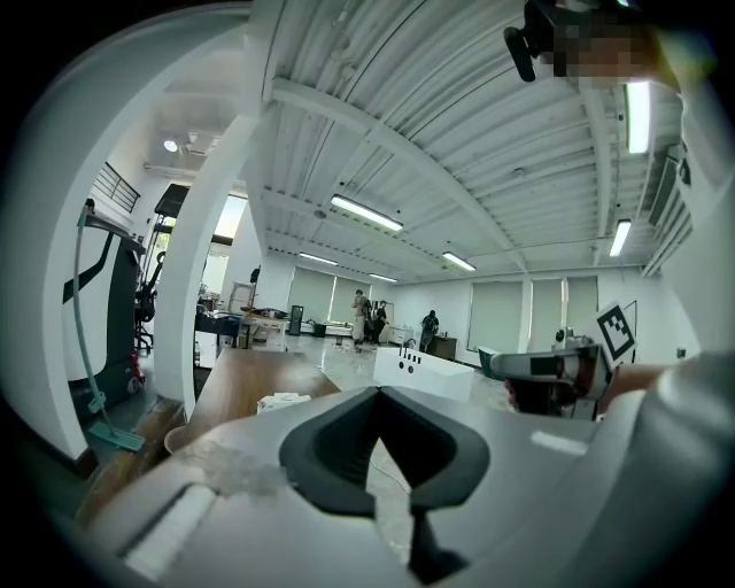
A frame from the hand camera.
Say how far the spot at pixel (264, 279) is from the spot at pixel (383, 159). I need it in m. Reply in plain English.
Answer:
My estimate is 5.37 m.
What is the depth value of the spot at (281, 401)? I need it in m. Reply in plain English.
Answer:
Roughly 0.48 m from the viewpoint.
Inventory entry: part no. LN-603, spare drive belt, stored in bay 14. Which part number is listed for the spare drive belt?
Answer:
LN-603
Please compute the straight-line distance between the spot at pixel (462, 226) and the spot at (281, 401). I need it in m. Reply in plain English.
Answer:
I'd say 3.43 m.
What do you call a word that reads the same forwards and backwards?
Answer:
A word that reads the same in both directions is called a palindrome.
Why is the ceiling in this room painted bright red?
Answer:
The ceiling isn't red; it's white or pale grey.
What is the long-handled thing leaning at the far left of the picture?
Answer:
It looks like a green mop or broom with a long, thin handle.
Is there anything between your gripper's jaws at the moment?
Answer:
No, my gripper isn't holding anything.
